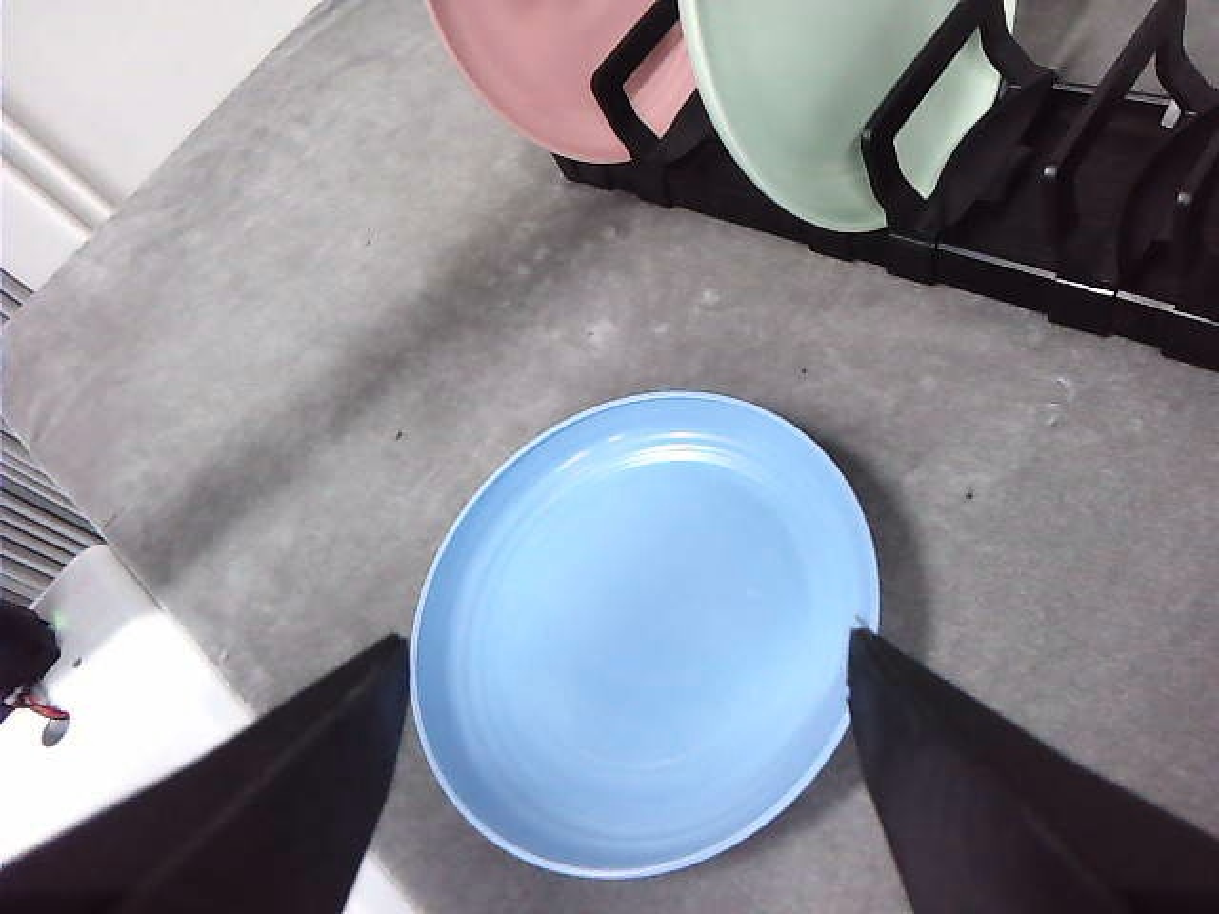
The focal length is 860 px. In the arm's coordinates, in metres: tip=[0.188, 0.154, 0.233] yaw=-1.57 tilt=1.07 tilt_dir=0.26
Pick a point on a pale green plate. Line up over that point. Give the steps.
Pale green plate: at (793, 75)
Where the gripper would land: (899, 908)
Error right in the picture ≈ 0.029 m, ignoring height (the point only appears left of the landing spot because of the viewpoint)
Error up in the picture ≈ 0.297 m
Picture right, in the arm's axes = (cos(yaw), sin(yaw)) = (cos(-1.57), sin(-1.57)) = (0.001, -1.000)
Picture up, in the arm's axes = (-sin(yaw), cos(yaw)) = (1.000, 0.001)
Move = error right · picture right + error up · picture up = 0.029 · (0.001, -1.000) + 0.297 · (1.000, 0.001) = (0.297, -0.029) m
Goal = tip + move = (0.188, 0.154) + (0.297, -0.029) = (0.485, 0.125) m
Length of the move = √(0.297² + (-0.029)²) = 0.298 m
Already lined up (within 0.02 m)? 0.298 ≥ 0.02, so no
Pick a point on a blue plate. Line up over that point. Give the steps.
Blue plate: at (644, 598)
Where the gripper would land: (899, 908)
Error right in the picture ≈ -0.080 m
Error up in the picture ≈ 0.117 m
Picture right, in the arm's axes = (cos(yaw), sin(yaw)) = (cos(-1.57), sin(-1.57)) = (0.001, -1.000)
Picture up, in the arm's axes = (-sin(yaw), cos(yaw)) = (1.000, 0.001)
Move = error right · picture right + error up · picture up = -0.080 · (0.001, -1.000) + 0.117 · (1.000, 0.001) = (0.117, 0.080) m
Goal = tip + move = (0.188, 0.154) + (0.117, 0.080) = (0.305, 0.234) m
Length of the move = √(0.117² + 0.080²) = 0.142 m
Already lined up (within 0.02 m)? 0.142 ≥ 0.02, so no
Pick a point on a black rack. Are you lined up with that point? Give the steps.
Black rack: at (1073, 208)
Where the gripper would land: (899, 908)
Error right in the picture ≈ 0.116 m
Error up in the picture ≈ 0.224 m
Picture right, in the arm's axes = (cos(yaw), sin(yaw)) = (cos(-1.57), sin(-1.57)) = (0.001, -1.000)
Picture up, in the arm's axes = (-sin(yaw), cos(yaw)) = (1.000, 0.001)
Move = error right · picture right + error up · picture up = 0.116 · (0.001, -1.000) + 0.224 · (1.000, 0.001) = (0.224, -0.116) m
Goal = tip + move = (0.188, 0.154) + (0.224, -0.116) = (0.412, 0.038) m
Length of the move = √(0.224² + (-0.116)²) = 0.252 m
Lined up (within 0.02 m)? 0.252 ≥ 0.02, so no
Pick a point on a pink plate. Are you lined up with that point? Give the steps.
Pink plate: at (530, 56)
Where the gripper would land: (899, 908)
Error right in the picture ≈ -0.107 m
Error up in the picture ≈ 0.411 m
Picture right, in the arm's axes = (cos(yaw), sin(yaw)) = (cos(-1.57), sin(-1.57)) = (0.001, -1.000)
Picture up, in the arm's axes = (-sin(yaw), cos(yaw)) = (1.000, 0.001)
Move = error right · picture right + error up · picture up = -0.107 · (0.001, -1.000) + 0.411 · (1.000, 0.001) = (0.411, 0.107) m
Goal = tip + move = (0.188, 0.154) + (0.411, 0.107) = (0.599, 0.261) m
Length of the move = √(0.411² + 0.107²) = 0.425 m
Lined up (within 0.02 m)? 0.425 ≥ 0.02, so no
